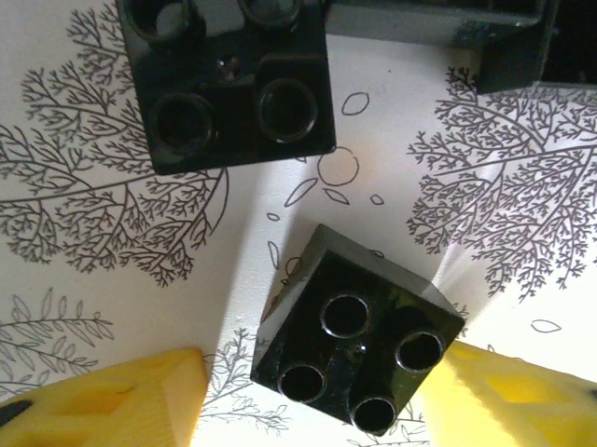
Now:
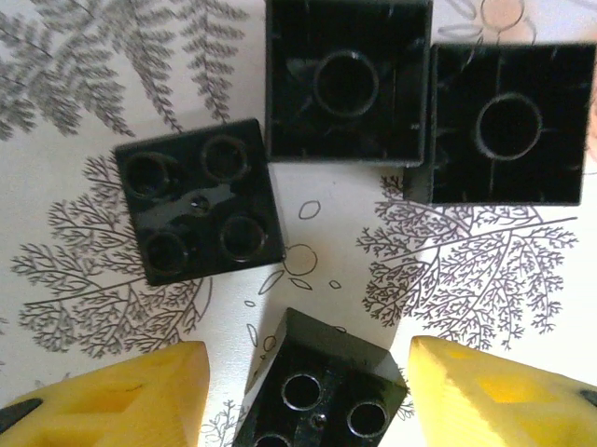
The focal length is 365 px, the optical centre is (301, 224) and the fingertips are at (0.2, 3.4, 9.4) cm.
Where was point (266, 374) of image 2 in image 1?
[298, 295]
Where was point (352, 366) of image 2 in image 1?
[403, 290]
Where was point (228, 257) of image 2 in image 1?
[265, 134]
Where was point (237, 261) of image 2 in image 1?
[276, 141]
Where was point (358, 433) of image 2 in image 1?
[406, 367]
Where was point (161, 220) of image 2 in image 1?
[176, 81]
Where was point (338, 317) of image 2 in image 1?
[376, 239]
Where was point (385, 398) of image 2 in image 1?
[441, 328]
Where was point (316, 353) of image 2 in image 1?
[362, 272]
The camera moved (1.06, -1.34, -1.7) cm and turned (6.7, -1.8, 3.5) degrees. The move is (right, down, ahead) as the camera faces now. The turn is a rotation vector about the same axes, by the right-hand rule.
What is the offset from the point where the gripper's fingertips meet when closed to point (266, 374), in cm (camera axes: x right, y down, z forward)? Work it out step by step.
Match in image 1: (298, 295)
Lens distortion: small
With the camera's turn undone = (298, 295) rotated by (-6.7, 1.8, -3.5) degrees = (315, 340)
Shift in x = 315 − 266 = 49 px
Pixels from centre = 315 − 301 = 14 px
Depth = (focal length × move right − pixels from centre × move ahead) / shift = (365 × 1.06 − 14 × (-1.7)) / 49 = (386.9 − (-23.8)) / 49 = 410.7 / 49 = 8.4 cm
Right of the camera = (x − centre x) × depth / focal length = (266 − 301) × 8.4 / 365 = -0.8 cm
Down from the camera = (y − centre y) × depth / focal length = (374 − 224) × 8.4 / 365 = 3.5 cm
Offset = (right, down, depth) − fingertips = (-0.8, 3.5, 8.4) − (0.2, 3.4, 9.4) = (-1.0, 0.1, -1.0) cm
Between the fingers? yes
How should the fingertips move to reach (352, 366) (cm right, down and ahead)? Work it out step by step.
Match in image 1: (403, 290)
Lens distortion: small
With the camera's turn undone = (403, 290) rotated by (-6.7, 1.8, -3.5) degrees = (424, 329)
Shift in x = 424 − 352 = 72 px
Pixels from centre = 424 − 301 = 123 px
Depth = (focal length × move right − pixels from centre × move ahead) / shift = (365 × 1.06 − 123 × (-1.7)) / 72 = (386.9 − (-209.1)) / 72 = 596 / 72 = 8.3 cm
Right of the camera = (x − centre x) × depth / focal length = (352 − 301) × 8.3 / 365 = 1.2 cm
Down from the camera = (y − centre y) × depth / focal length = (366 − 224) × 8.3 / 365 = 3.2 cm
Offset = (right, down, depth) − fingertips = (1.2, 3.2, 8.3) − (0.2, 3.4, 9.4) = (1.0, -0.2, -1.1) cm
Between the fingers? yes
